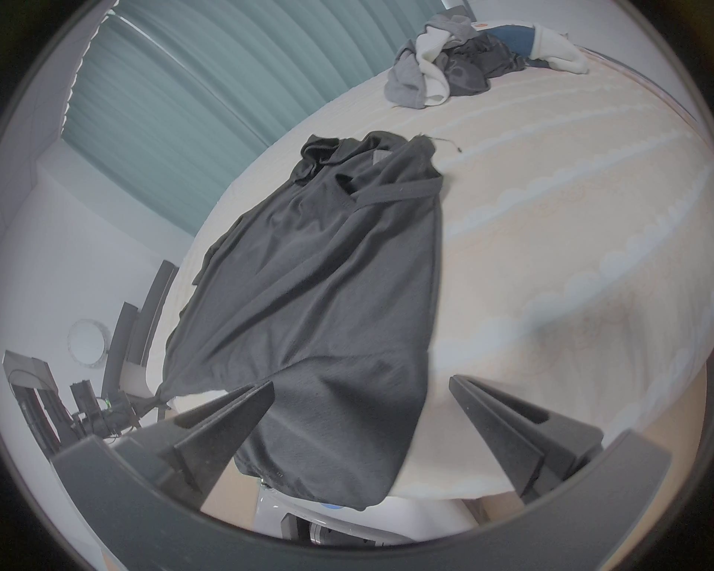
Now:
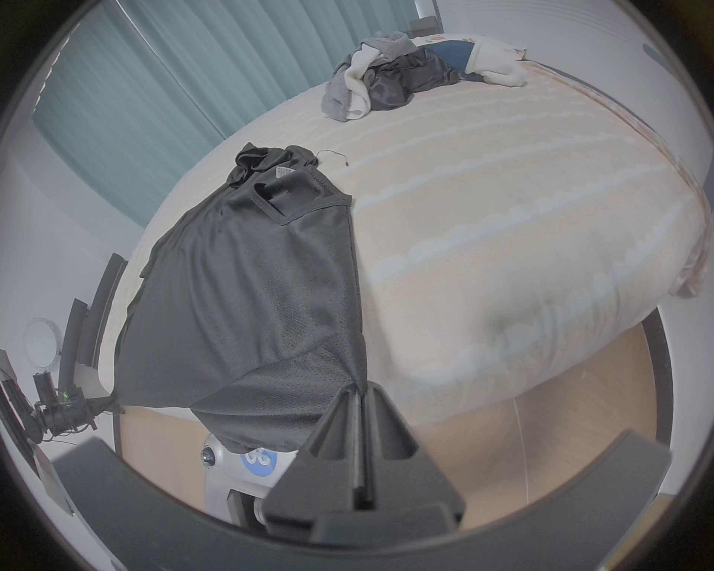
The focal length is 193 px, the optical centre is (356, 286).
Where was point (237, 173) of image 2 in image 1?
[302, 168]
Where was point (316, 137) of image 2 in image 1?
[392, 126]
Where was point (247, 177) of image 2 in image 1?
[316, 172]
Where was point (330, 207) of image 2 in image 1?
moved
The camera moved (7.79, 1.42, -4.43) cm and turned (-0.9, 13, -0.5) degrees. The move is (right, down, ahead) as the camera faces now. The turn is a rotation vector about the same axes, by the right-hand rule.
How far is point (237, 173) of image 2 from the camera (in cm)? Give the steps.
Same point in image 1: (302, 168)
Lens distortion: too large to triangulate
Estimated depth ~ 30.0 cm
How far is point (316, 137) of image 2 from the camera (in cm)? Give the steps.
Same point in image 1: (392, 126)
Lens distortion: too large to triangulate
Estimated depth ~ 29.2 cm
